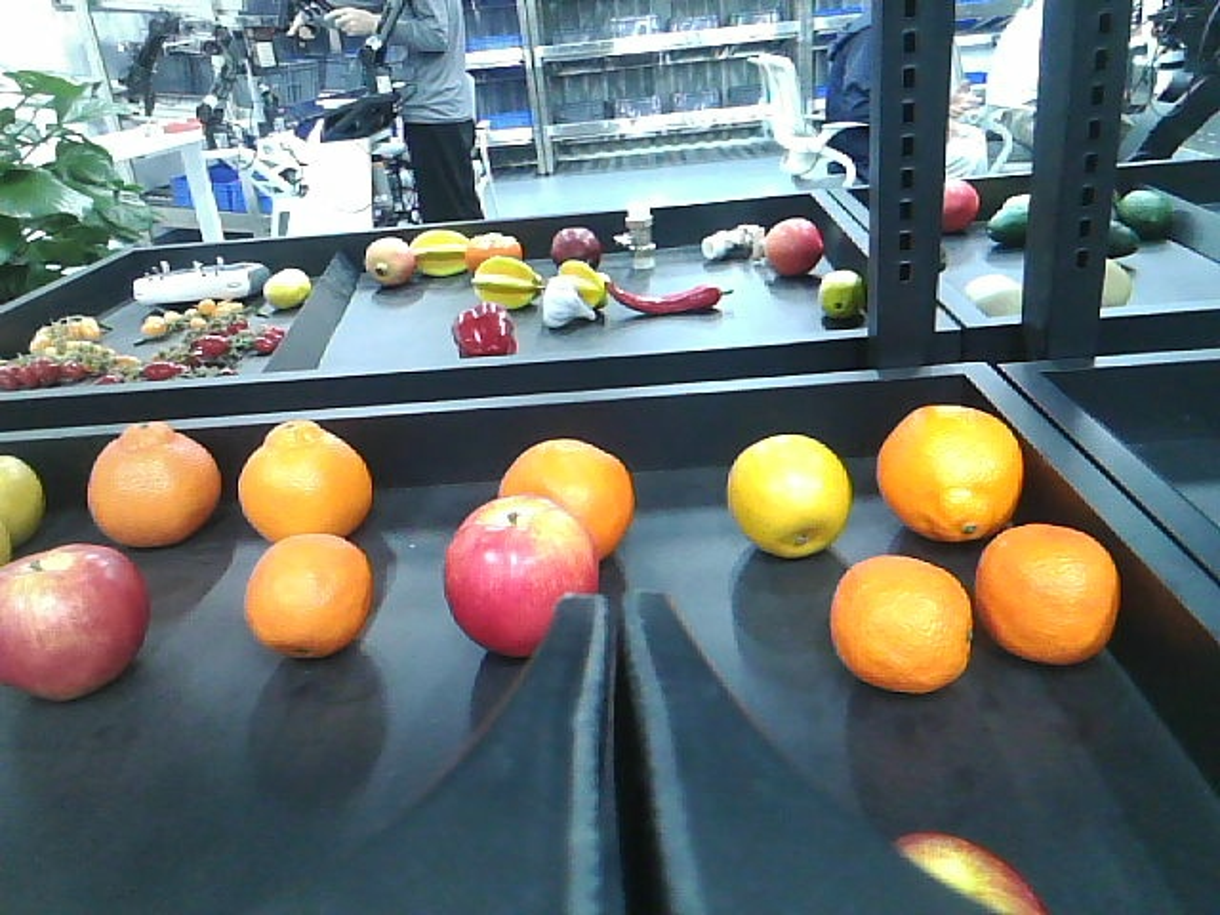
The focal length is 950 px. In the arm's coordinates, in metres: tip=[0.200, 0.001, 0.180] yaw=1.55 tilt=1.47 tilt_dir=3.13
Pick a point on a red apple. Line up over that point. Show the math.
Red apple: pixel (519, 553)
Spot straight below the gripper: below the picture
Gap right in the picture ≈ -0.057 m
Gap up in the picture ≈ 0.365 m
Picture right, in the arm's axes = (cos(yaw), sin(yaw)) = (cos(1.55), sin(1.55)) = (0.021, 1.000)
Picture up, in the arm's axes = (-sin(yaw), cos(yaw)) = (-1.000, 0.021)
Move = gap right × picture right + gap up × picture up = -0.057 × (0.021, 1.000) + 0.365 × (-1.000, 0.021) = (-0.366, -0.049) m
Target = tip + move = (0.200, 0.001) + (-0.366, -0.049) = (-0.166, -0.048) m
Distance to move = √((-0.366)² + (-0.049)²) = 0.369 m
Lined up already (within 0.02 m)? 0.369 ≥ 0.02, so no
